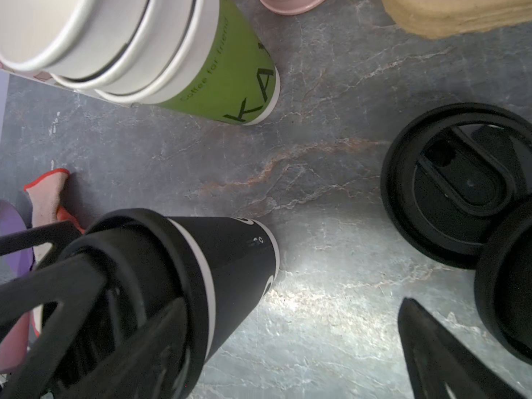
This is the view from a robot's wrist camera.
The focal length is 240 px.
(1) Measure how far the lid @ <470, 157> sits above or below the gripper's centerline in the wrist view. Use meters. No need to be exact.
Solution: up 0.04 m
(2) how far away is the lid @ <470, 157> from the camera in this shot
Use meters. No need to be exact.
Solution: 0.13 m
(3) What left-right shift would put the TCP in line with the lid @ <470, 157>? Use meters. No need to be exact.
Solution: right 0.10 m
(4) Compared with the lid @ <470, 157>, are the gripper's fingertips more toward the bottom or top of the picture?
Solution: bottom
